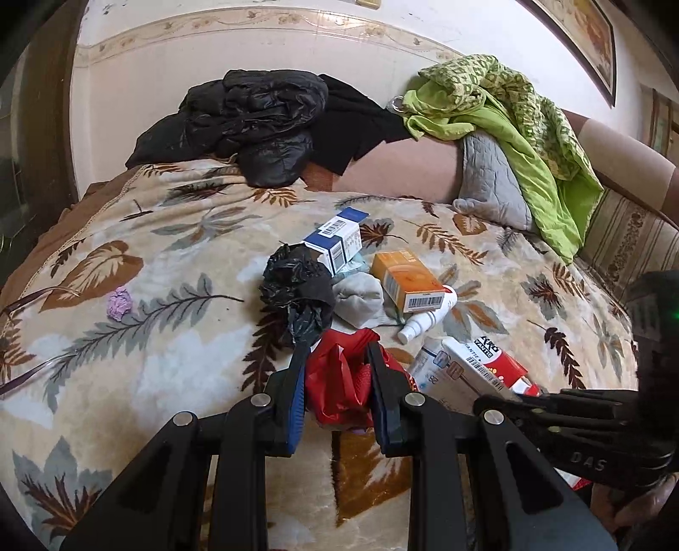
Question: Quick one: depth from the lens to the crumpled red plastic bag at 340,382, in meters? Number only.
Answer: 0.09

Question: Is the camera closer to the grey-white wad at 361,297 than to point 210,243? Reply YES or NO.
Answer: YES

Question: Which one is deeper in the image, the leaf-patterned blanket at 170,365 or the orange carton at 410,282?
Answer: orange carton

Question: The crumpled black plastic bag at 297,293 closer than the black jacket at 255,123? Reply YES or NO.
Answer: YES

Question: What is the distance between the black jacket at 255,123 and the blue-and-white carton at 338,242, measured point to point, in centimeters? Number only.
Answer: 42

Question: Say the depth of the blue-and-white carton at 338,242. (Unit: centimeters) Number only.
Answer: 28

